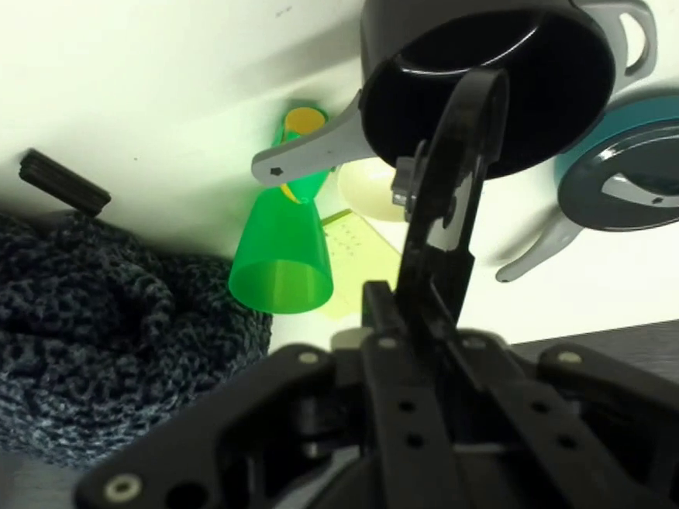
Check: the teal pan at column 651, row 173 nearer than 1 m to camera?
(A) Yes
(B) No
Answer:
(A) Yes
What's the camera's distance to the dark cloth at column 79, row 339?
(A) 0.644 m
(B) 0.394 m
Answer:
(B) 0.394 m
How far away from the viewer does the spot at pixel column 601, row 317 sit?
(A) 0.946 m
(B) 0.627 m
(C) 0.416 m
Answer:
(B) 0.627 m
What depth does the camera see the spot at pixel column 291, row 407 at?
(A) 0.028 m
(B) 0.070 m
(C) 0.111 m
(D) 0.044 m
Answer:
(C) 0.111 m
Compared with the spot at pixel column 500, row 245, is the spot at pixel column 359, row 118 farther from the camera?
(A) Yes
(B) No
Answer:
(B) No
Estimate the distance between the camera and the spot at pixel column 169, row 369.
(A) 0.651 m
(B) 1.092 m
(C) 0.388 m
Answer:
(C) 0.388 m
